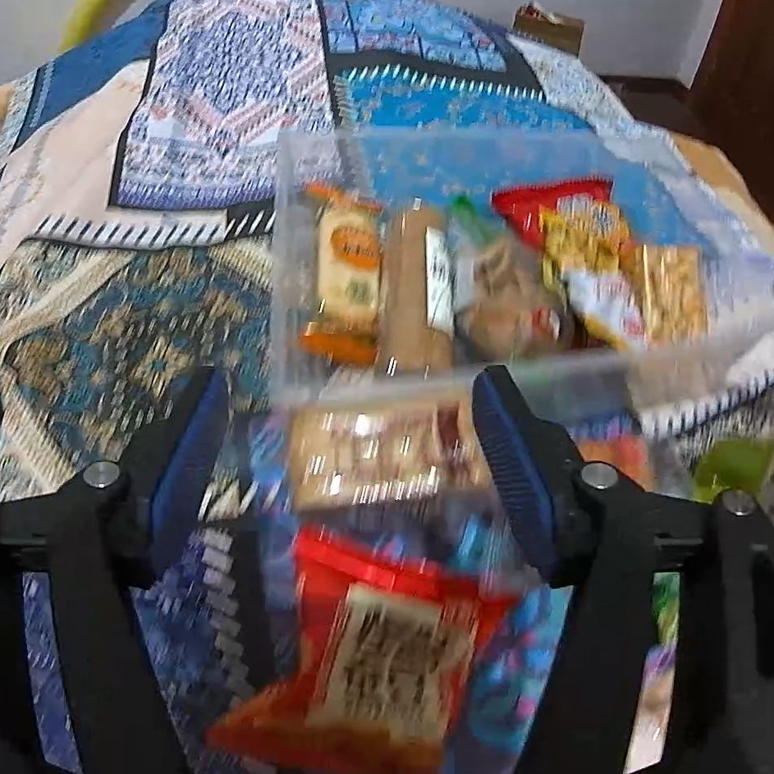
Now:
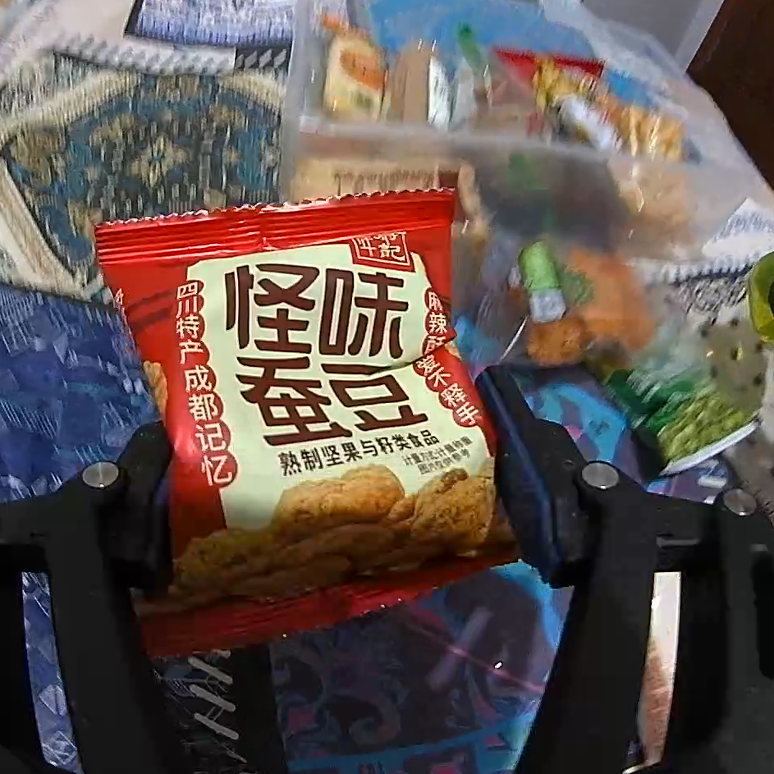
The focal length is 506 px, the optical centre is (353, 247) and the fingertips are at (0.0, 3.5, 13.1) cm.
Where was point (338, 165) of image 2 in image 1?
[333, 420]
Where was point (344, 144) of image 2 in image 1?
[335, 407]
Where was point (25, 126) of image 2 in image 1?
[25, 331]
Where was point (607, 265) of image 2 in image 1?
[620, 441]
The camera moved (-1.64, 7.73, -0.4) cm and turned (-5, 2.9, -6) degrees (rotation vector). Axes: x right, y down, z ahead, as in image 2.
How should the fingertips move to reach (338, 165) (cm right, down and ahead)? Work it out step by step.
In image 1: (333, 420)
Lens distortion: small
With the camera's turn undone = (333, 420) rotated by (5, -2.9, 6) degrees = (293, 368)
Disparity in y = 368 - 165 = 203 px
Pixels from centre = 368 - 247 = 121 px
Depth = (focal length · move down - pixels from centre · move ahead) / disparity = (506 · 7.73 - 121 · (-0.4)) / 203 = (3911.38 - (-48.4)) / 203 = 3959.78 / 203 = 19.5 cm
Right of the camera = (x - centre x) · depth / focal length = (338 - 353) · 19.5 / 506 = -0.6 cm
Down from the camera = (y - centre y) · depth / focal length = (165 - 247) · 19.5 / 506 = -3.2 cm
From the fingertips = (right, down, depth) - fingertips = (-0.6, -3.2, 19.5) - (0.0, 3.5, 13.1) = (-0.6, -6.7, 6.4) cm
If I closed now, would that point be between the fingertips? no
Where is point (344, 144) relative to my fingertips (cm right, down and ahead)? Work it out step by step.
In image 1: (335, 407)
Lens distortion: small
With the camera's turn undone = (335, 407) rotated by (5, -2.9, 6) degrees = (296, 356)
Disparity in y = 356 - 144 = 212 px
Pixels from centre = 356 - 247 = 109 px
Depth = (focal length · move down - pixels from centre · move ahead) / disparity = (506 · 7.73 - 109 · (-0.4)) / 212 = (3911.38 - (-43.6)) / 212 = 3954.98 / 212 = 18.7 cm
Right of the camera = (x - centre x) · depth / focal length = (344 - 353) · 18.7 / 506 = -0.3 cm
Down from the camera = (y - centre y) · depth / focal length = (144 - 247) · 18.7 / 506 = -3.8 cm
From the fingertips = (right, down, depth) - fingertips = (-0.3, -3.8, 18.7) - (0.0, 3.5, 13.1) = (-0.3, -7.3, 5.6) cm
If I closed now, would that point be between the fingertips? no
